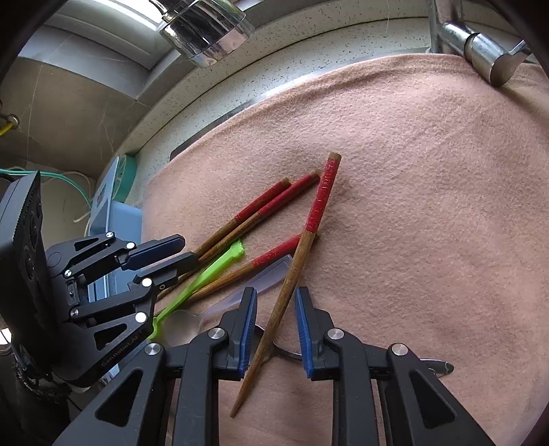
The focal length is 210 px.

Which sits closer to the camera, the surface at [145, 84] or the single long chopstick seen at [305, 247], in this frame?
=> The single long chopstick seen at [305, 247]
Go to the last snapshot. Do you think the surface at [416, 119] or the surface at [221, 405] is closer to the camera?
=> The surface at [416, 119]
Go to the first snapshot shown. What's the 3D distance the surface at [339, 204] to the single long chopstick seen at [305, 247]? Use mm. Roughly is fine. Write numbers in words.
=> Thirty-two millimetres
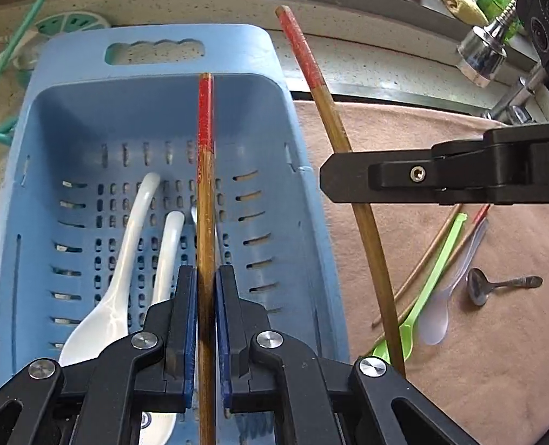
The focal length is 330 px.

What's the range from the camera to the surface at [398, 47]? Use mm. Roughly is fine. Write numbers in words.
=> Four hundred thirty-one millimetres
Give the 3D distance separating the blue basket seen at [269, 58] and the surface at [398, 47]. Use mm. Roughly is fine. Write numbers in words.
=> Three hundred twenty-three millimetres
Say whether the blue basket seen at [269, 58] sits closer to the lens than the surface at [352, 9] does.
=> Yes
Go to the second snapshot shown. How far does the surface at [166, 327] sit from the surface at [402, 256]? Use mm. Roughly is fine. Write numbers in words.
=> Two hundred five millimetres
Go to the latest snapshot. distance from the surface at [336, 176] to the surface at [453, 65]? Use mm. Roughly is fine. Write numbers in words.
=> Five hundred thirty-three millimetres
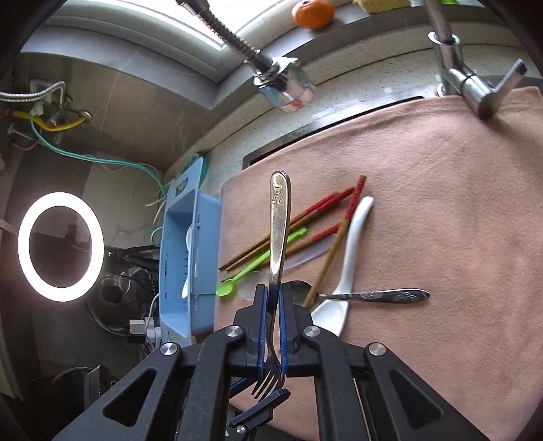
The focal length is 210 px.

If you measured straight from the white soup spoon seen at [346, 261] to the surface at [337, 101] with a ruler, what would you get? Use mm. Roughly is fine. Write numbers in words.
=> Two hundred sixty-three millimetres
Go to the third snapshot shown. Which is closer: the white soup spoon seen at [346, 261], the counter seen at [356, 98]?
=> The white soup spoon
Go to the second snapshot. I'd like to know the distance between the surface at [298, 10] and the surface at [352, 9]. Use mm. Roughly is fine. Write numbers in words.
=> Eighty-one millimetres
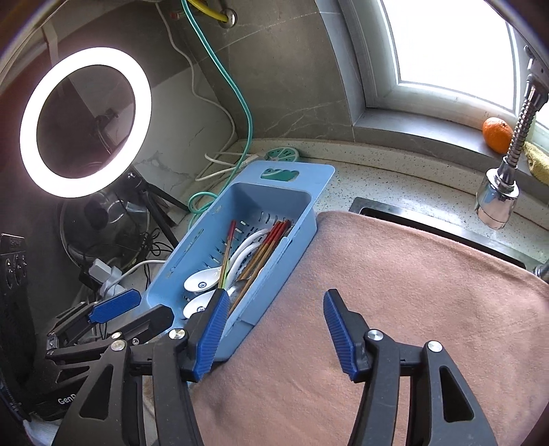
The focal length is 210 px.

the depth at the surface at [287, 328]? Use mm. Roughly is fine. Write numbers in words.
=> Two hundred twenty-eight millimetres
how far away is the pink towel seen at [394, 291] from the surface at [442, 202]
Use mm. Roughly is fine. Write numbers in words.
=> Two hundred sixteen millimetres
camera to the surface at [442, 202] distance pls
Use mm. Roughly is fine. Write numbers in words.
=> Two hundred eighty-three millimetres
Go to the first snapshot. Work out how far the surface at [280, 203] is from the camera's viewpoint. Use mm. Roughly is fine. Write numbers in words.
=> One hundred thirty-five millimetres
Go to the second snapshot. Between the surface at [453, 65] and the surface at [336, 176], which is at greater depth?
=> The surface at [453, 65]
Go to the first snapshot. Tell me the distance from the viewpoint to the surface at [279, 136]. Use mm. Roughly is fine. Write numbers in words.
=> One hundred forty-four millimetres
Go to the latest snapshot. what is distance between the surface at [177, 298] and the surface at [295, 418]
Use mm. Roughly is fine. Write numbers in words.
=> Two hundred sixty-eight millimetres
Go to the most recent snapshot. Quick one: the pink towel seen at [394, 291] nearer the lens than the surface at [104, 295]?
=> Yes
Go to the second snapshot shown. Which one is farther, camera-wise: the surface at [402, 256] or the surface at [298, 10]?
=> The surface at [298, 10]
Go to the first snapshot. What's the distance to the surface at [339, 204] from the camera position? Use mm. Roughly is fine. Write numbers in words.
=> One hundred eighteen millimetres
